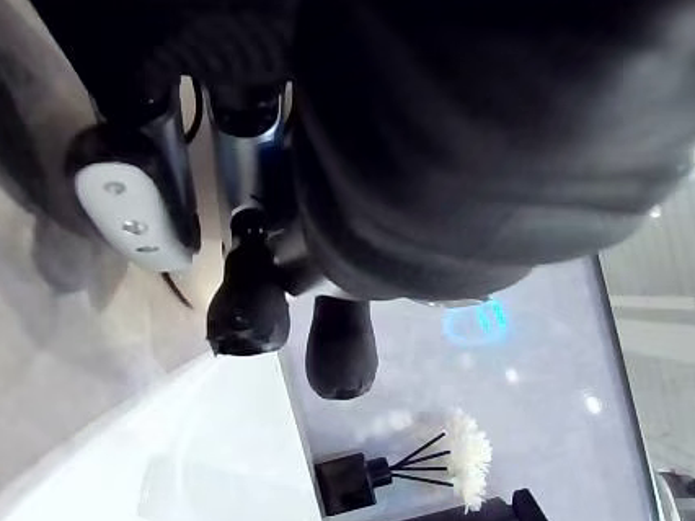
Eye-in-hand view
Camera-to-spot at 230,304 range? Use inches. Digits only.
4.5
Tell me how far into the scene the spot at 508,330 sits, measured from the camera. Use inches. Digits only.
17.8
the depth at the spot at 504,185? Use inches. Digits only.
2.2
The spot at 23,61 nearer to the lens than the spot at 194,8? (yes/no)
no
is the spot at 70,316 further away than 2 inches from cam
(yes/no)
yes
